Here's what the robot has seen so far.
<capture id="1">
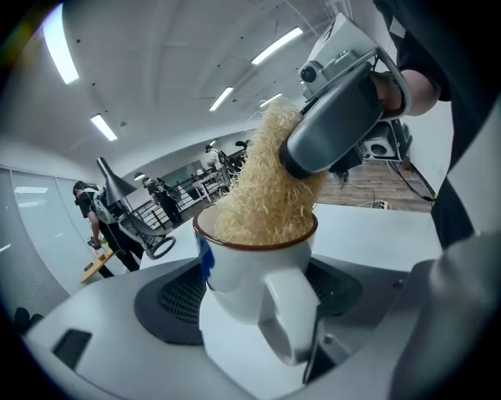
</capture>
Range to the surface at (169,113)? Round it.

about 10 feet

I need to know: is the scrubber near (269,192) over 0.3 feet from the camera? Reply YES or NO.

NO

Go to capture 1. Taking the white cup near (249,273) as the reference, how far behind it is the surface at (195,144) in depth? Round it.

about 14 feet

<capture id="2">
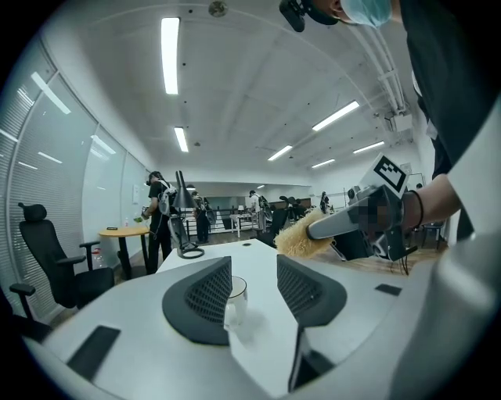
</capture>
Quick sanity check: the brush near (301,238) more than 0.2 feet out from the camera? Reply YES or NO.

YES

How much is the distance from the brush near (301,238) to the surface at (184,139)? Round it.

about 12 feet

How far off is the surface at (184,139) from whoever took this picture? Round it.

about 9 feet

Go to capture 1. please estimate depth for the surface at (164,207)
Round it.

about 9 feet

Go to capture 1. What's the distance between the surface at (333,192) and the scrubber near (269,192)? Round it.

about 8 feet

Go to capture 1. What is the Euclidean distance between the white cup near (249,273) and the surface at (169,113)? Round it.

about 16 feet

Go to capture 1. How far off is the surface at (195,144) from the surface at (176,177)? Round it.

about 5 feet

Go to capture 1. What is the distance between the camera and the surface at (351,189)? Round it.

about 6 feet

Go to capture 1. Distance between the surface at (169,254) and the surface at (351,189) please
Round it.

about 8 feet

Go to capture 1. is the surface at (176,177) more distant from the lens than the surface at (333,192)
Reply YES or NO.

YES

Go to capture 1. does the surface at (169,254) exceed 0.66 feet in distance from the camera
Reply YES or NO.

YES

